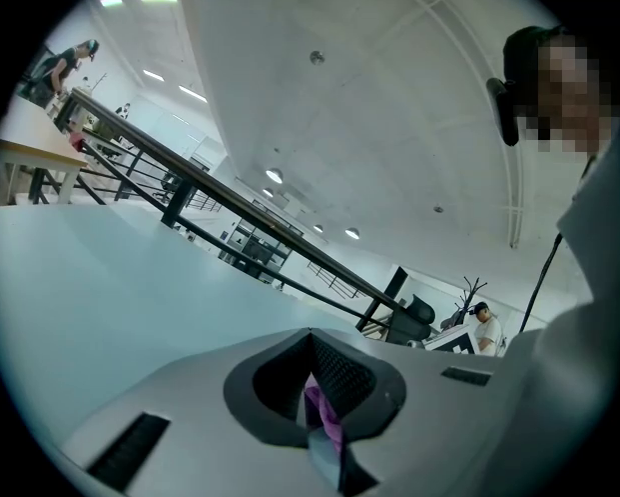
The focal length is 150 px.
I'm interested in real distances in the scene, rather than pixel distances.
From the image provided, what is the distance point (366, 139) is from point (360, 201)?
2030 millimetres

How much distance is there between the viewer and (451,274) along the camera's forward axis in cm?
274.1

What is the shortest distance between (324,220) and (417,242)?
12.697 feet

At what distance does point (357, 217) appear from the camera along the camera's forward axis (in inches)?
203.14

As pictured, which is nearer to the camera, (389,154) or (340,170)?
(389,154)

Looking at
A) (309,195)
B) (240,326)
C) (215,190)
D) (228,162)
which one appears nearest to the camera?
(240,326)

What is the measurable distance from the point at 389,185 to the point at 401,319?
3368mm

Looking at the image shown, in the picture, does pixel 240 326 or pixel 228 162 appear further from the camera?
pixel 228 162

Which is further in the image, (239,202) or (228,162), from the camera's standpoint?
(228,162)

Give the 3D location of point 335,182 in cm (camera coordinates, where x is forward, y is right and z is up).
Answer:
(430.5, 78.2, 200.8)

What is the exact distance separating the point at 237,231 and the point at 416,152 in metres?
7.573

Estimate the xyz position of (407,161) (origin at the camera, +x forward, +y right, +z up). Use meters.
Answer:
(2.491, 1.994, 1.789)

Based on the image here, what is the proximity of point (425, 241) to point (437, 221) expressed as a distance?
2.222 feet

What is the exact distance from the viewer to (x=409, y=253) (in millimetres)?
3981

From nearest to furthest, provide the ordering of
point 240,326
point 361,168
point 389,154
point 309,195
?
point 240,326
point 389,154
point 361,168
point 309,195

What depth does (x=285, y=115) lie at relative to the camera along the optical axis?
9.192 ft

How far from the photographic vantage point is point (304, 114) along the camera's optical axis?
2654 millimetres

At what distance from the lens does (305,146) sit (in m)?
3.552

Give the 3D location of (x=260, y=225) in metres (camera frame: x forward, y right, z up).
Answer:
(0.693, -0.238, 0.110)

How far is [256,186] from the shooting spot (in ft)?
19.998

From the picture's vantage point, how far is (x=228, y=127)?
8.763 ft

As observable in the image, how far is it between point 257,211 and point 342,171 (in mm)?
3834

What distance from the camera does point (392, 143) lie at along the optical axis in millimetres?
2357
